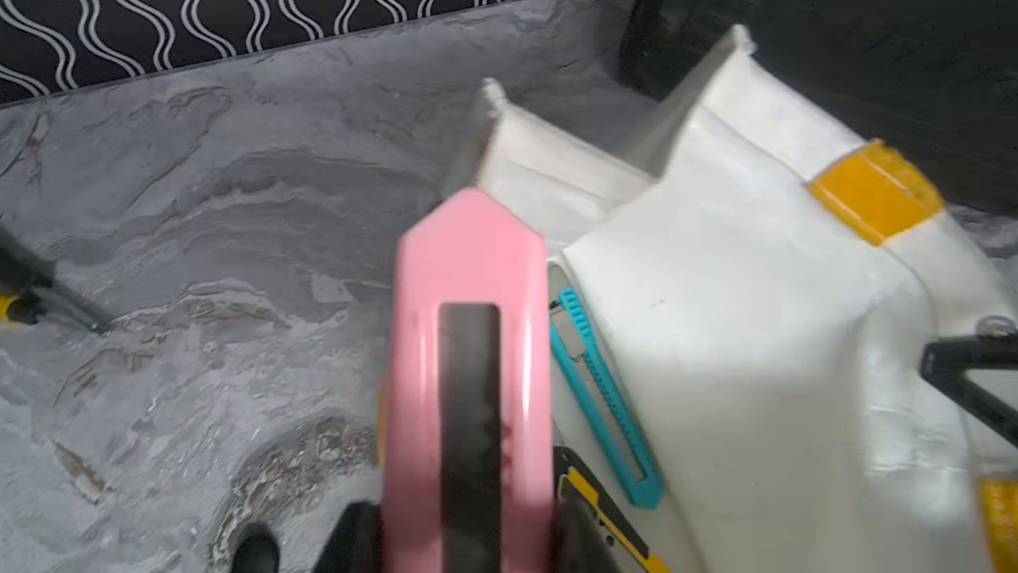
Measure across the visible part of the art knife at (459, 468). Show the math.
Real size ~ 2.6 cm
Opposite edges: (382, 469), (552, 468)
Apparent size = sqrt((552 - 382)**2 + (469 - 468)**2) = 170 px
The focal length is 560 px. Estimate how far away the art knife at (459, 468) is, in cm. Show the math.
Depth = focal length * real size / apparent size = 560 * 2.6 / 170 = 8.6 cm
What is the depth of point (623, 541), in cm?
34.1
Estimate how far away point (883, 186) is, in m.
0.223
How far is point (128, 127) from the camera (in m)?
0.462
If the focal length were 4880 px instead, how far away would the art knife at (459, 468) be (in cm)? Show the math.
Depth = focal length * real size / apparent size = 4880 * 2.6 / 170 = 74.6 cm
